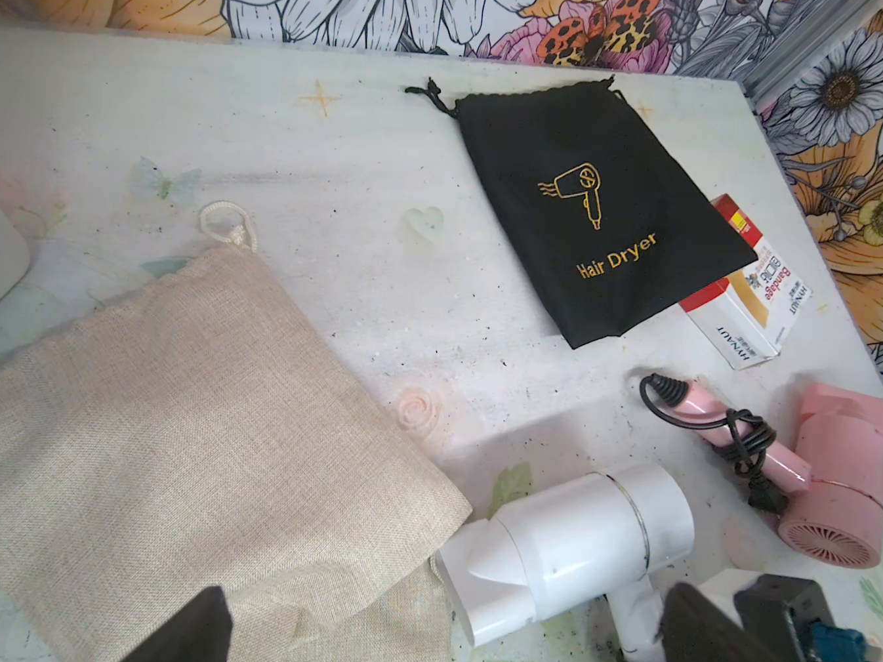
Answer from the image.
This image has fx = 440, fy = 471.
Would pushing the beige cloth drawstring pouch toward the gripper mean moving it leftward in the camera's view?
no
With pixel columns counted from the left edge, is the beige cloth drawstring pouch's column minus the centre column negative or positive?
negative
